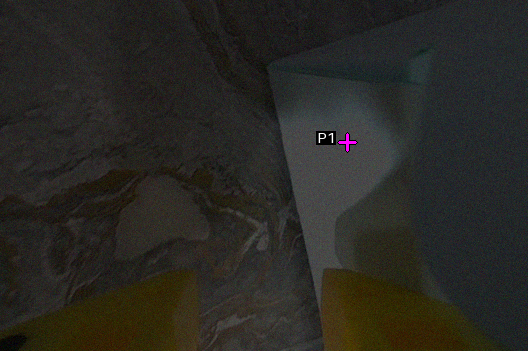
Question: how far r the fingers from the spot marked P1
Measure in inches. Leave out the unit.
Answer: 1.5

